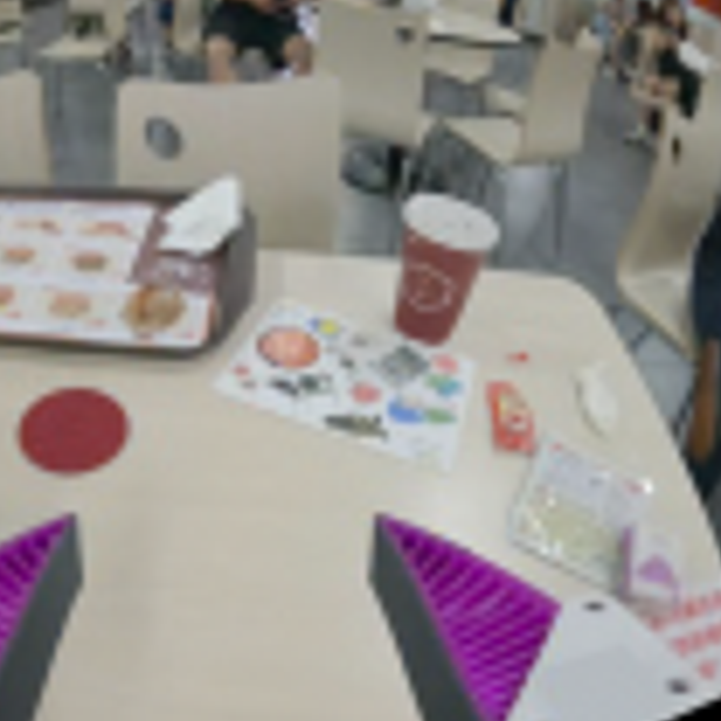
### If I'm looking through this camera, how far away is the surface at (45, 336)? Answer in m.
0.488 meters

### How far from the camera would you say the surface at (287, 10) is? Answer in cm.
231.1 centimeters

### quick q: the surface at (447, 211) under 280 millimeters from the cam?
no

